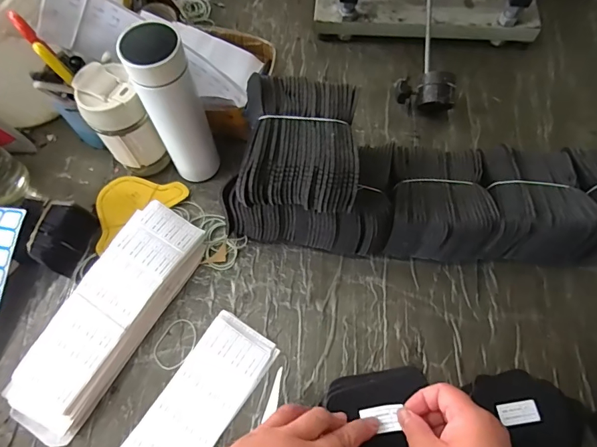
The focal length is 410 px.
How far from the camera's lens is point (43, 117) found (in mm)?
633

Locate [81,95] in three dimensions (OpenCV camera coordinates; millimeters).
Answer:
(-255, -151, 479)

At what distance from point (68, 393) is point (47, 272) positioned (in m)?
0.178

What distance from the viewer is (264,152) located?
1.368 feet

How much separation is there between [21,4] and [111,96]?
6.83 inches

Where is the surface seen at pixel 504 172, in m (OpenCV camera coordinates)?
(0.252, -0.062, 0.496)

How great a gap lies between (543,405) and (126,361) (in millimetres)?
479

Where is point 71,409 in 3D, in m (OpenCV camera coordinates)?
(-0.250, 0.205, 0.446)

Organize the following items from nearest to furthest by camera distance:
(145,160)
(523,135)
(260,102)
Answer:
(260,102)
(145,160)
(523,135)

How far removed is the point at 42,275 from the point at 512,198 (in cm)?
60.3

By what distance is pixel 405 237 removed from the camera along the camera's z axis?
1.625 ft

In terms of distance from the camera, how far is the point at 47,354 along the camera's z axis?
463 mm

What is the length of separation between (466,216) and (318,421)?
283 mm

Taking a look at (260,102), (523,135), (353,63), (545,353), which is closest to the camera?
(260,102)

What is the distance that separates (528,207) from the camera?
18.40 inches

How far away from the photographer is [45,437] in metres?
0.464

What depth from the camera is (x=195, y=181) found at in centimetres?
60.0

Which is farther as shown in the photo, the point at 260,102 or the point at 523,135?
the point at 523,135

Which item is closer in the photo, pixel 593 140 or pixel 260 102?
pixel 260 102

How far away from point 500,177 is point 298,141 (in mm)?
258

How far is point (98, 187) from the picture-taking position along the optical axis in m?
0.597

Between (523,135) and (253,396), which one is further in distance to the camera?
(523,135)

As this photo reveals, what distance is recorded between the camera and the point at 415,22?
65.3 centimetres
